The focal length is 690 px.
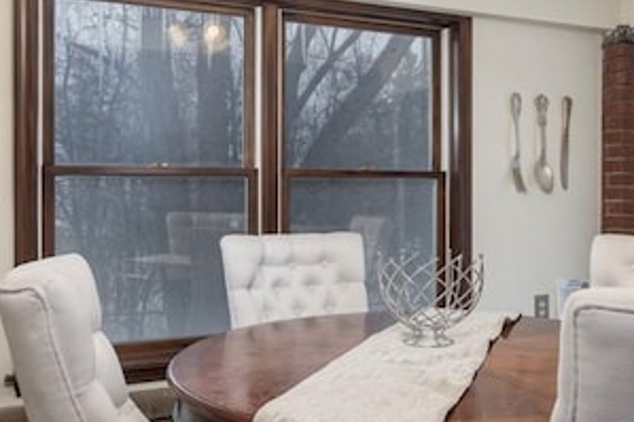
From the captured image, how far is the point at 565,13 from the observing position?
3.49 metres

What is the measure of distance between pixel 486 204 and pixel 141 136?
1.69 m

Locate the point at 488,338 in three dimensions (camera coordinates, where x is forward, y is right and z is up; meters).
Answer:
(1.95, 0.49, -0.36)

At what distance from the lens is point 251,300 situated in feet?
8.25

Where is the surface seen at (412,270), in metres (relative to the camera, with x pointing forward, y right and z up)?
(3.39, 0.48, -0.29)

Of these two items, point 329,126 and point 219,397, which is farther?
point 329,126

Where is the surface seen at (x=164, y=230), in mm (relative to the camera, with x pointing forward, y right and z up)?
(2933, -632, -79)

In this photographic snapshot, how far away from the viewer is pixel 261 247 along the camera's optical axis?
101 inches

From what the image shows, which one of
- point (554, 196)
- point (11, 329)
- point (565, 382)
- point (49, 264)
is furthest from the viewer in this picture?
point (554, 196)

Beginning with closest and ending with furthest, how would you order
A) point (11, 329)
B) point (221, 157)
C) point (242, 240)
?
1. point (11, 329)
2. point (242, 240)
3. point (221, 157)

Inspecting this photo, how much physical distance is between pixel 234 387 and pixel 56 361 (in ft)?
1.37

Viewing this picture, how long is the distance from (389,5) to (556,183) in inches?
51.4

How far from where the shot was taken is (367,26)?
10.7 feet

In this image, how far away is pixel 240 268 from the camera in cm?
251

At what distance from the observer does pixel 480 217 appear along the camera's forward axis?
11.2ft

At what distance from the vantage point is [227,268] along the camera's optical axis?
250 centimetres

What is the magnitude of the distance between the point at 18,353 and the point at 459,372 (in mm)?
929

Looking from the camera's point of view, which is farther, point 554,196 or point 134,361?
point 554,196

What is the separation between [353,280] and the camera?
2680 millimetres

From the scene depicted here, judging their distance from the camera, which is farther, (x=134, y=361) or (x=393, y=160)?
(x=393, y=160)

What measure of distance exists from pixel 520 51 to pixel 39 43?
2267mm

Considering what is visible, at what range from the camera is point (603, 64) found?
367 centimetres

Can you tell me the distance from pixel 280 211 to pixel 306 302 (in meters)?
0.59
